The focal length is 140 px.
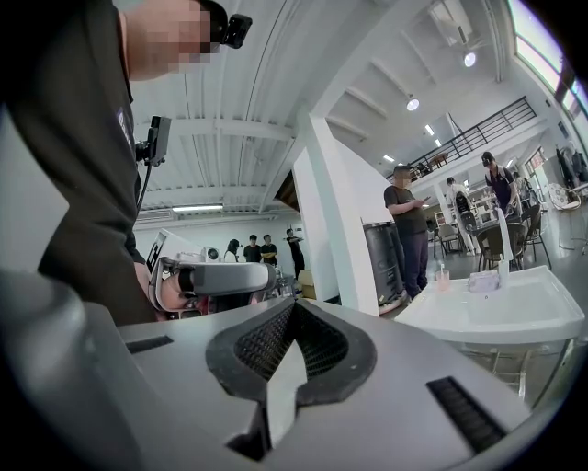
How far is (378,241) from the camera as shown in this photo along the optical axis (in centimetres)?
141.3

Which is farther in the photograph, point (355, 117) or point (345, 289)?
point (355, 117)

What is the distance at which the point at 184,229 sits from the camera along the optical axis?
3.435 metres

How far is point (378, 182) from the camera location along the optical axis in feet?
9.563

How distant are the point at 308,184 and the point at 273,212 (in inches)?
89.23

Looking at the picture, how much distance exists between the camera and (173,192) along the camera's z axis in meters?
2.313

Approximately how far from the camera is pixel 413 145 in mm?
4400

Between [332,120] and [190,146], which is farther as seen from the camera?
[332,120]

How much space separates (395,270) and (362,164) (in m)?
2.590

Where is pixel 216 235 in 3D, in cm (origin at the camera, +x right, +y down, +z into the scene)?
(-234.5, 9.2, 375.7)

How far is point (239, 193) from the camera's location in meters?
2.957

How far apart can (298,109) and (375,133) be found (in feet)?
20.114

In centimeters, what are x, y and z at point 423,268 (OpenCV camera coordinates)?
(145.6, 41.5, 123.0)

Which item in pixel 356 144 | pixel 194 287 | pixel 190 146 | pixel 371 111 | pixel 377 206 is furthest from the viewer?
pixel 356 144

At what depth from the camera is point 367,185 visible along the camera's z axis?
8.758 feet

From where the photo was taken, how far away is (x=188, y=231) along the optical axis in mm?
3479

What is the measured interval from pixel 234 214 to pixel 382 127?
727.4 cm
